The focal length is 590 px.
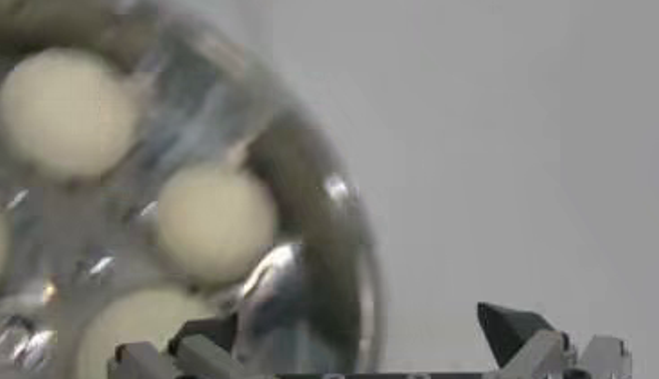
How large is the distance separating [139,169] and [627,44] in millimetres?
398

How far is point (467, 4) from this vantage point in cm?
59.3

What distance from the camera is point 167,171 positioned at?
38.1cm

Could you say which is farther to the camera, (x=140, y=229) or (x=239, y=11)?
(x=239, y=11)

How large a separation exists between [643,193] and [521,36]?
0.597 feet

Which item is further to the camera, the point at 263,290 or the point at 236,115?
the point at 236,115

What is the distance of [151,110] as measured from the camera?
39.5 centimetres

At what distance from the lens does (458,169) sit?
22.93 inches

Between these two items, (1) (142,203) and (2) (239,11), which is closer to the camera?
(1) (142,203)

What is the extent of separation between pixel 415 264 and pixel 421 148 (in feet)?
0.395

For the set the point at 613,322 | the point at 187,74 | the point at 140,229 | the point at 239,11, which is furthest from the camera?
the point at 239,11

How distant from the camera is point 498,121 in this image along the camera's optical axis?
558 millimetres

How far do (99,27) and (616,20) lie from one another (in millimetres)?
406

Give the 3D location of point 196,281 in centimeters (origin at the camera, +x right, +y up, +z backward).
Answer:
(-7.8, -5.3, -34.7)

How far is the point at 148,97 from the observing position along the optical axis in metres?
0.393

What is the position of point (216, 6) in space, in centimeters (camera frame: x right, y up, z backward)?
(-15.3, 24.7, -79.6)

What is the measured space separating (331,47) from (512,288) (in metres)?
0.359

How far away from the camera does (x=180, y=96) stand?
0.393 m

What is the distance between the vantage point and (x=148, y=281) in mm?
334

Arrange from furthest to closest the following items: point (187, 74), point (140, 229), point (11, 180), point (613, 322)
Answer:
point (613, 322) → point (187, 74) → point (140, 229) → point (11, 180)

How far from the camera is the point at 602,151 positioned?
492 mm

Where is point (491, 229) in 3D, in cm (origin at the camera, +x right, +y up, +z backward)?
(15.1, -3.7, -55.4)

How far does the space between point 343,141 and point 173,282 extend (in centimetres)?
37.7
